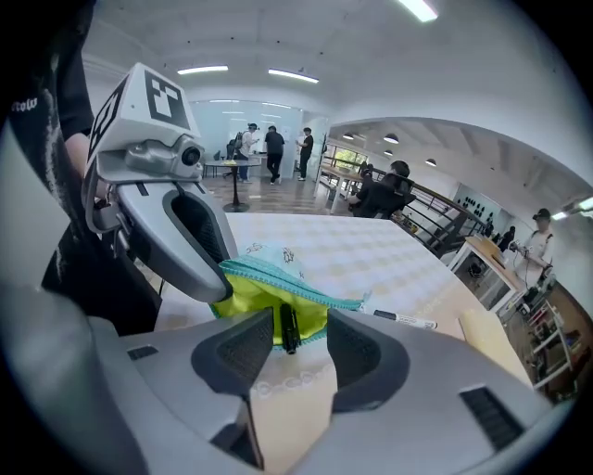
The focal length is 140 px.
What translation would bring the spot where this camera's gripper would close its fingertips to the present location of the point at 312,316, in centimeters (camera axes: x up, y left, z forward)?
(-1.1, -1.8, 0.3)

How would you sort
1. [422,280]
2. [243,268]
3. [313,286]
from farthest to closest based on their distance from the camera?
[422,280], [313,286], [243,268]

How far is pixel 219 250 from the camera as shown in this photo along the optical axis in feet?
0.37

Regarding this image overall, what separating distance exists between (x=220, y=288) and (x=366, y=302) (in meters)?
0.24

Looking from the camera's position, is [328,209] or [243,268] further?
[328,209]

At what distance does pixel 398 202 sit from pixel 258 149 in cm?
439.6

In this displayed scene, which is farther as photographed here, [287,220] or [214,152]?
[214,152]

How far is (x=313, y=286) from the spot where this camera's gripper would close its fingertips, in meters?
0.15

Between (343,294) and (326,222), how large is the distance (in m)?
0.29

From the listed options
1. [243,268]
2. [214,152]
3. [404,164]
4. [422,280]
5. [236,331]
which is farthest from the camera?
[214,152]

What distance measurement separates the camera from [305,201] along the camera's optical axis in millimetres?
3135

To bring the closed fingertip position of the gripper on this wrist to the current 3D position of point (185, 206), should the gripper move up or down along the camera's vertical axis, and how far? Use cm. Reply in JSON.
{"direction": "up", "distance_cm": 8.5}

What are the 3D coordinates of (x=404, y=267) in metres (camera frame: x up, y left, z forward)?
(-0.076, -0.297, 0.342)

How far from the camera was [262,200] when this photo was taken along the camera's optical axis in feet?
9.28

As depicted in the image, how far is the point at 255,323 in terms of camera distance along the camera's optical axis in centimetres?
8.3

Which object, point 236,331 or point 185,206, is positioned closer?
point 236,331

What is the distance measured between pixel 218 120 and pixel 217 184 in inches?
81.05

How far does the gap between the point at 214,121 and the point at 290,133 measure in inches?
95.28

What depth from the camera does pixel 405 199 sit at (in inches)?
46.78

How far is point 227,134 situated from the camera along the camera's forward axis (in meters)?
3.39

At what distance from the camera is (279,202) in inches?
113.10

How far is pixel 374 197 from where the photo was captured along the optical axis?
4.219 ft

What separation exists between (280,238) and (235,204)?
2.40 m

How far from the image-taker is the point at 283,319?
103 millimetres

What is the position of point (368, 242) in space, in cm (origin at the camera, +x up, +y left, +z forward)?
(-0.6, -21.6, 41.8)

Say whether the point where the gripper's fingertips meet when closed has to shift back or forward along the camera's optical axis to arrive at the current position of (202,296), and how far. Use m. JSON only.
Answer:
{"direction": "back", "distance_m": 0.024}

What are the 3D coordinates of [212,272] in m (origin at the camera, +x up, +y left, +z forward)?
(-0.022, 0.061, 0.088)
